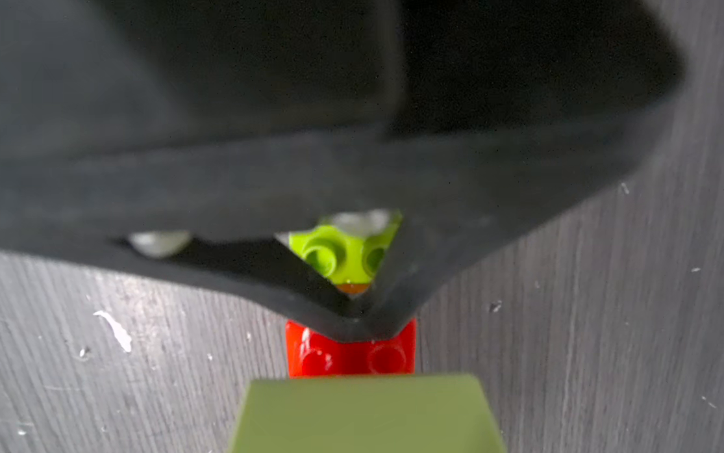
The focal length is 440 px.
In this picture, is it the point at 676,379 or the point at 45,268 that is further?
the point at 676,379

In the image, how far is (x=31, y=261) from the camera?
0.14 metres

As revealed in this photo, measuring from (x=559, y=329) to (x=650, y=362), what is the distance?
0.04m

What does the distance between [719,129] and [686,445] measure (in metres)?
0.12

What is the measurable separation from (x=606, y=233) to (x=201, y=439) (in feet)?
0.52

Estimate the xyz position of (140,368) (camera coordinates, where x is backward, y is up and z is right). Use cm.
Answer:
(-14.8, -4.5, -7.5)

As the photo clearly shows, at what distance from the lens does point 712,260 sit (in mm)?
148

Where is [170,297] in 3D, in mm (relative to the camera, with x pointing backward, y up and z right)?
(-141, -22, -61)

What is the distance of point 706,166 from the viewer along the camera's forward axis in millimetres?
137

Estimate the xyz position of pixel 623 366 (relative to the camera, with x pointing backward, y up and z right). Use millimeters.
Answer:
(-160, -49, 98)

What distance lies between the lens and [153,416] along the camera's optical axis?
0.15 metres

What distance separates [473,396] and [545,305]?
98mm

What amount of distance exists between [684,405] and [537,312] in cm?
7.9

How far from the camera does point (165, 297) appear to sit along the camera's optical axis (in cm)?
14.1

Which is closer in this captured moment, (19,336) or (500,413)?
(19,336)

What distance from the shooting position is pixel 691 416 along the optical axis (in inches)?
6.66

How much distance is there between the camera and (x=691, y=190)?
0.14m

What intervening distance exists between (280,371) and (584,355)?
11.1 cm

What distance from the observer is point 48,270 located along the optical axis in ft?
0.45

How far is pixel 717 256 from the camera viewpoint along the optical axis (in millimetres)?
147
